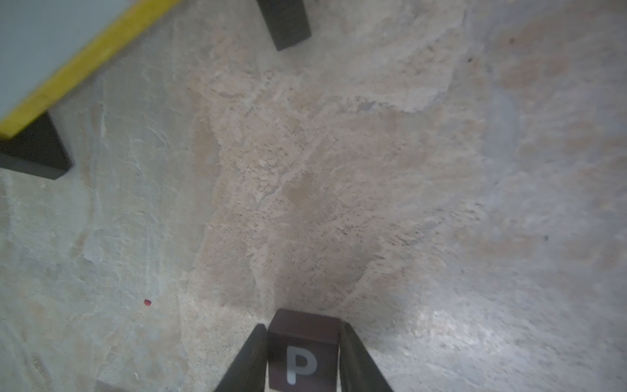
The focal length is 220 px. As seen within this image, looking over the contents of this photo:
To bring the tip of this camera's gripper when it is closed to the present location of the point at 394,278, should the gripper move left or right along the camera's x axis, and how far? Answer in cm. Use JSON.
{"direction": "right", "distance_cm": 3.6}

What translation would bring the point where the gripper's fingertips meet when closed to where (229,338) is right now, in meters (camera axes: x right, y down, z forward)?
(-0.039, 0.013, 0.017)

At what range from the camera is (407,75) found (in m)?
0.07

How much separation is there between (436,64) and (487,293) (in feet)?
0.26

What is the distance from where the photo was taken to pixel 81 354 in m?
0.14

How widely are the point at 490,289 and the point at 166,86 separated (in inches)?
5.85

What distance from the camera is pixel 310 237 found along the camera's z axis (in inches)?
3.62

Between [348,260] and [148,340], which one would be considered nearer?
[348,260]

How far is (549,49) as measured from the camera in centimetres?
6.4

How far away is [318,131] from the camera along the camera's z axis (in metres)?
0.08

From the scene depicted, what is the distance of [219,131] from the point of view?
9.2cm

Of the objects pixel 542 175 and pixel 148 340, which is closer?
pixel 542 175

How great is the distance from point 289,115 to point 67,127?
0.375 ft

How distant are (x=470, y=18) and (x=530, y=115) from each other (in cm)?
3.3

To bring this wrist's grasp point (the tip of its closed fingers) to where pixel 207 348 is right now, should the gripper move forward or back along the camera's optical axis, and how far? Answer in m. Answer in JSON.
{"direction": "forward", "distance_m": 0.022}

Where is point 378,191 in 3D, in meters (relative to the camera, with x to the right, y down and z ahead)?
(0.028, -0.005, 0.082)

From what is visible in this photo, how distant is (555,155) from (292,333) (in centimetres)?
10.6

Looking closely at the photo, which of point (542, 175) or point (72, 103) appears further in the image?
point (72, 103)

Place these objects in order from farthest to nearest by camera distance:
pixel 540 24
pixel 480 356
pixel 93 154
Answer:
pixel 93 154 → pixel 480 356 → pixel 540 24

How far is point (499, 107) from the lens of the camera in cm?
6.9

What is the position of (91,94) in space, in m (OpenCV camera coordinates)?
(-0.098, -0.049, 0.101)

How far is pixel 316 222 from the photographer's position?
0.09 meters

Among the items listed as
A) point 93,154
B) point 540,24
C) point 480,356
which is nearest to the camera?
point 540,24

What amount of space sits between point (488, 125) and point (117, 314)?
0.650ft

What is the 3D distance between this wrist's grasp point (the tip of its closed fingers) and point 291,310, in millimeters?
10

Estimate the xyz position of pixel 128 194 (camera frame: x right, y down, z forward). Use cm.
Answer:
(-8.8, -0.6, 10.9)

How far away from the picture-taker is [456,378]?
0.09 meters
